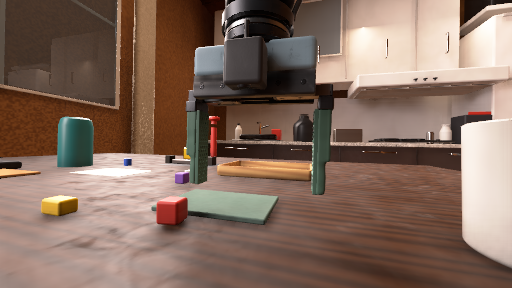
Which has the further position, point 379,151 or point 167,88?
point 167,88

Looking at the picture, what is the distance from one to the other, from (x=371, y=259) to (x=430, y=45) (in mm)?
2938

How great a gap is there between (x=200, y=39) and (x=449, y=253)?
344.4 centimetres

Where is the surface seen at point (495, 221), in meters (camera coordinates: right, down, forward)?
(0.159, 0.051, 0.131)

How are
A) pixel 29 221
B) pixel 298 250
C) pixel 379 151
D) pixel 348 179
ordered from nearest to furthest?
pixel 298 250 < pixel 29 221 < pixel 348 179 < pixel 379 151

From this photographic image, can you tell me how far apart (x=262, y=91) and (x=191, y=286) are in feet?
0.468

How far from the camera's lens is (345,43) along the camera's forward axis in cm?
237.0

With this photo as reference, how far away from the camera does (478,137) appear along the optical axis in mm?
142

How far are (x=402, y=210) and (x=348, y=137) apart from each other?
87.76 inches

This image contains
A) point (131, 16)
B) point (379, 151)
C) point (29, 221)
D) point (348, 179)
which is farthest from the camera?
point (379, 151)

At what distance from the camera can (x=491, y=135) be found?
134 millimetres

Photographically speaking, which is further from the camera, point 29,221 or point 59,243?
point 29,221

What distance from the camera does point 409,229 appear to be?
186 millimetres

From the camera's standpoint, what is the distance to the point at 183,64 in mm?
2612

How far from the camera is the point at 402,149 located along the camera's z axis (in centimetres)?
206.3

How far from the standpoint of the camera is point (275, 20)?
0.556 ft

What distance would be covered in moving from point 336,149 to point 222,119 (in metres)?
1.970

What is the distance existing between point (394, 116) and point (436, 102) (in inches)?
19.76

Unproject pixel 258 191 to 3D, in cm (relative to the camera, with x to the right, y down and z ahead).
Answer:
(0.4, 7.7, 32.3)

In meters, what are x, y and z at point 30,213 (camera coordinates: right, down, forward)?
(-0.235, 0.072, 0.207)

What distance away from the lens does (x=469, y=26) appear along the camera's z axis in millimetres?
2266

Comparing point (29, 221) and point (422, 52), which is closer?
point (29, 221)

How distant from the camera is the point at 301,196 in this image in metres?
0.297
